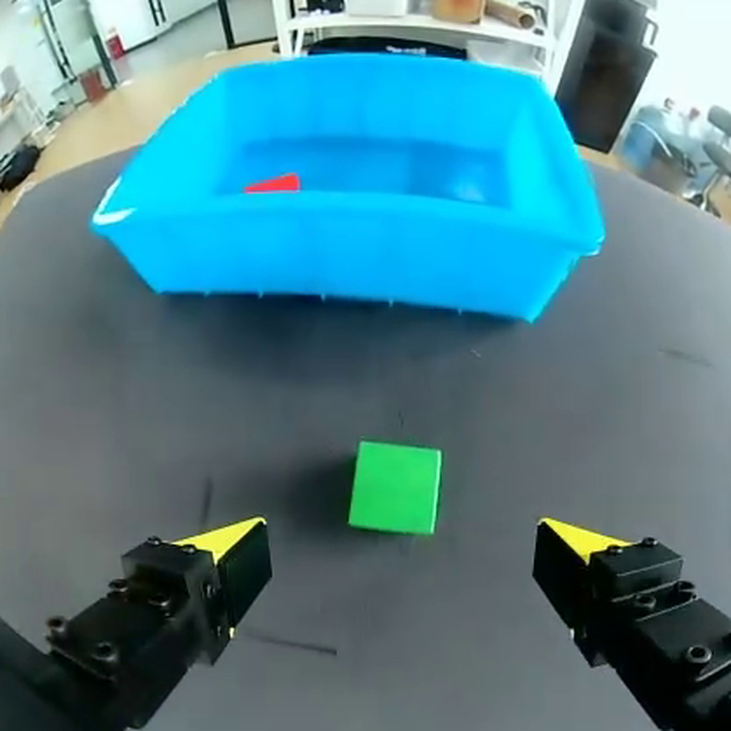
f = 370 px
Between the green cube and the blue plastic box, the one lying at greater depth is the blue plastic box.
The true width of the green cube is one inch.
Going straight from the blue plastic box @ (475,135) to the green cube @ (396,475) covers nine inches.
